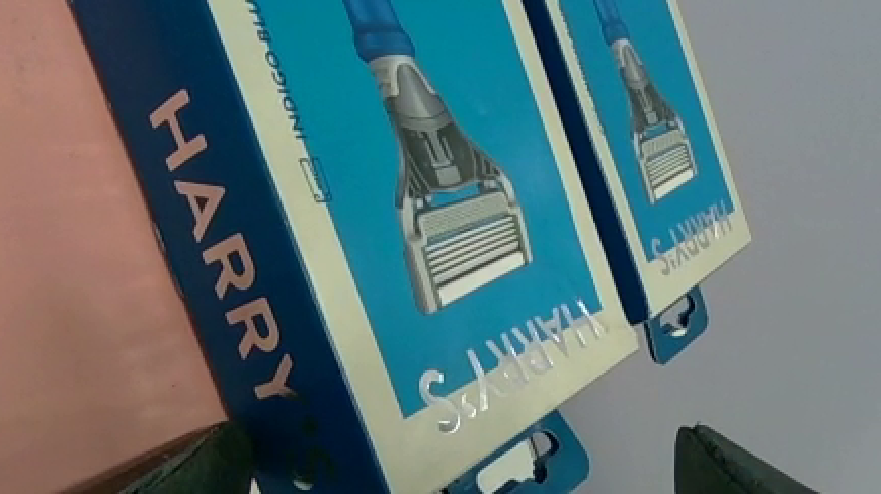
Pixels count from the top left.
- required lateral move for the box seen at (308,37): left
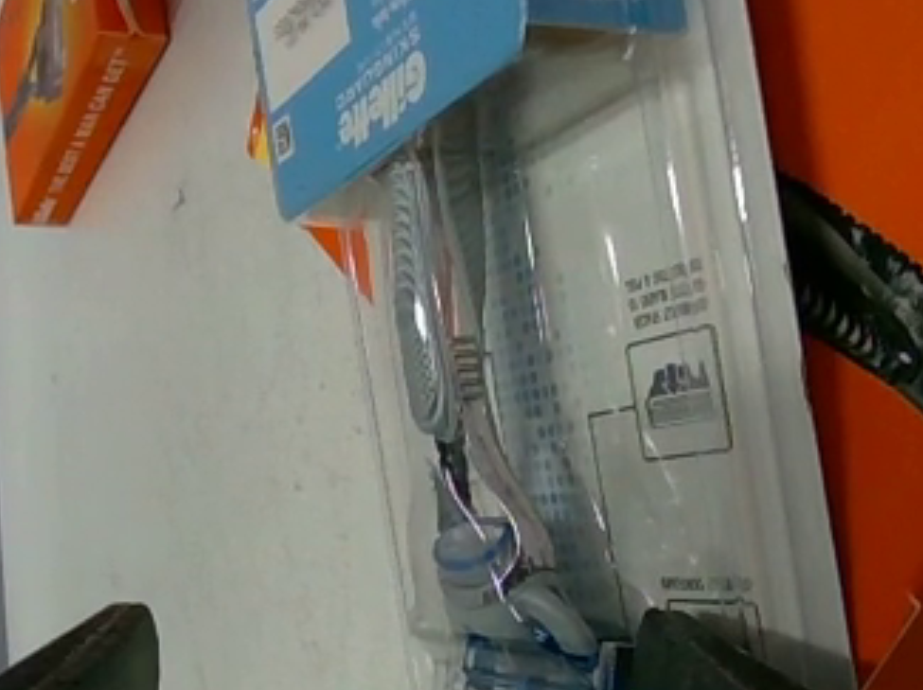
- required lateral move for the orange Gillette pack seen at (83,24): left
